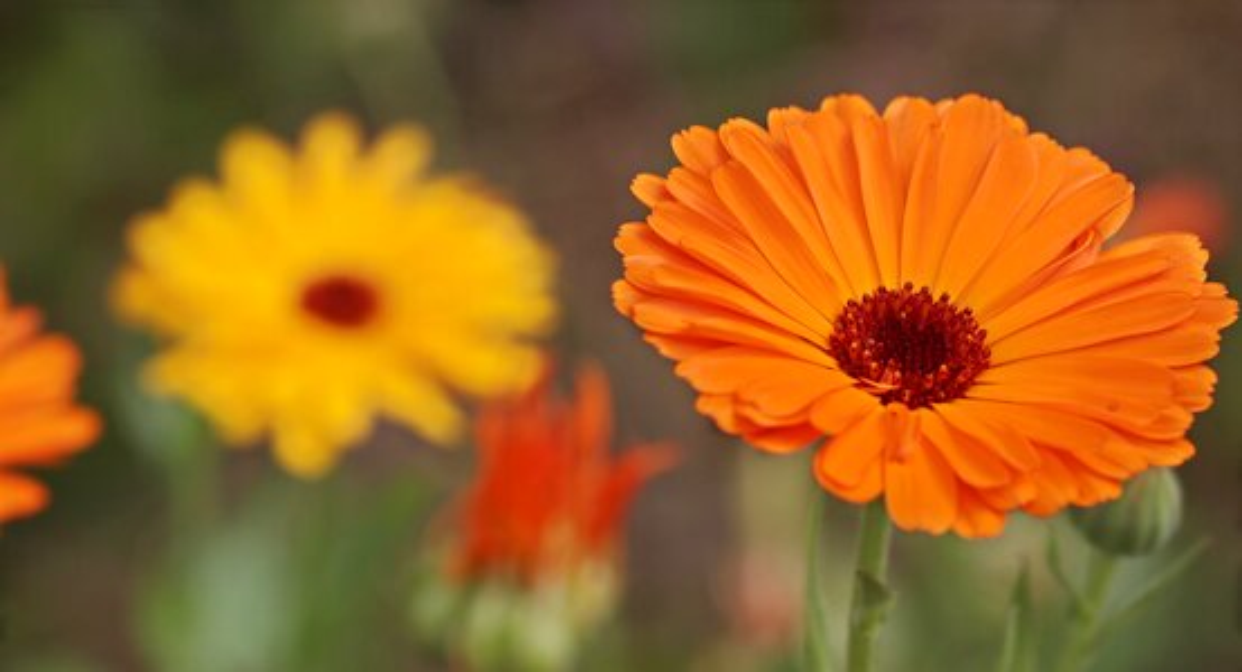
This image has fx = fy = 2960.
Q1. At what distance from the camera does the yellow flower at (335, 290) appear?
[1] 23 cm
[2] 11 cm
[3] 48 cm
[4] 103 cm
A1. 3

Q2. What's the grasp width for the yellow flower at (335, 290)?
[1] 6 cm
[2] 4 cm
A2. 1

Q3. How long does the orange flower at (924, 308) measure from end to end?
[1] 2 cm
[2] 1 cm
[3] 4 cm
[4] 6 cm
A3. 4

